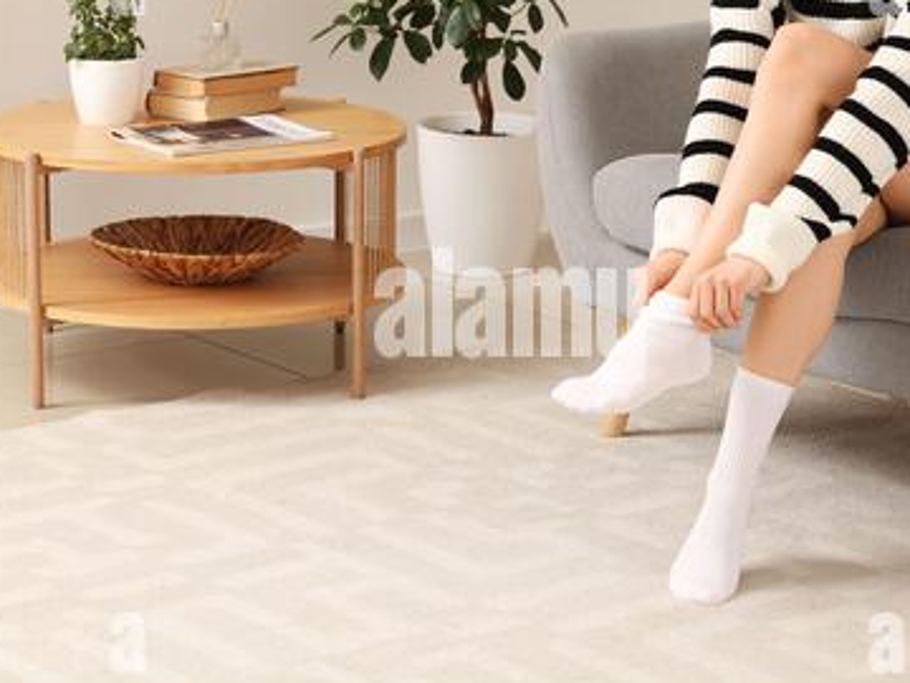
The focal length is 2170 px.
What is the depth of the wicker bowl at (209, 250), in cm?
374.8
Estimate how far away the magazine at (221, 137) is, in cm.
356.2
